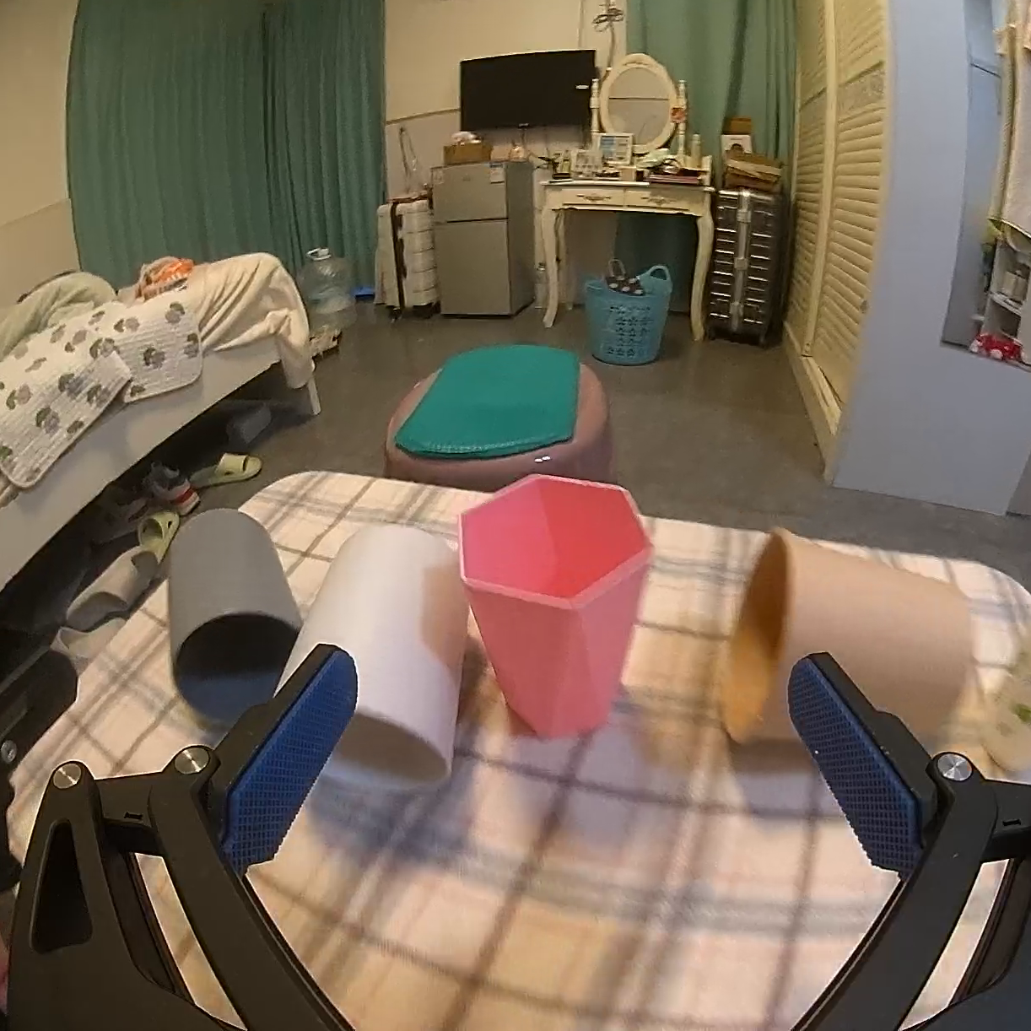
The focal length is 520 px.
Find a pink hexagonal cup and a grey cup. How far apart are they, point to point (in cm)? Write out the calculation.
Pink hexagonal cup: pixel (556, 608), depth ≈ 14.8 cm
Grey cup: pixel (227, 608), depth ≈ 17.4 cm
Offset in the image plane ≈ 13.6 cm
Depth offset = 17.4 - 14.8 = 2.6 cm
Total distance = √(offset in the image plane² + depth offset²) = √(13.6² + 2.6²) = 13.8 cm
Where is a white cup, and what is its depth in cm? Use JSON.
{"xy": [399, 650], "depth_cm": 17.0}
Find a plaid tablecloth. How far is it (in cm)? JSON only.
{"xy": [575, 860], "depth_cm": 16.1}
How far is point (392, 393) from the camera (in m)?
1.78
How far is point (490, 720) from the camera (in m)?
0.21
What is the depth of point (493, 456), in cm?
48.9
